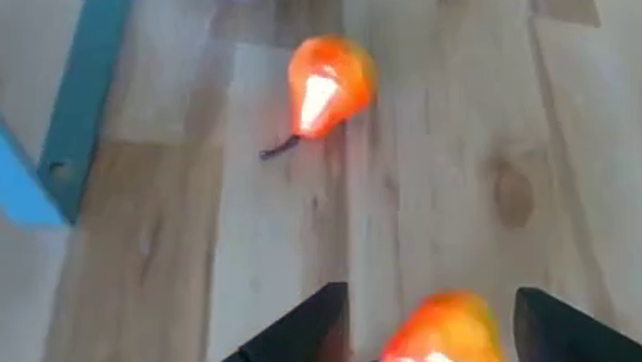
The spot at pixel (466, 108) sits 22.2 centimeters from the camera.
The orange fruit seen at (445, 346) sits 14.7 centimeters from the camera.
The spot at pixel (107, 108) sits 19.8 centimeters from the camera.
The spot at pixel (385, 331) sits 17.1 centimeters from the camera.
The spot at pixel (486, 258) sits 18.8 centimeters from the camera.
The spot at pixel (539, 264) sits 19.0 centimeters from the camera.
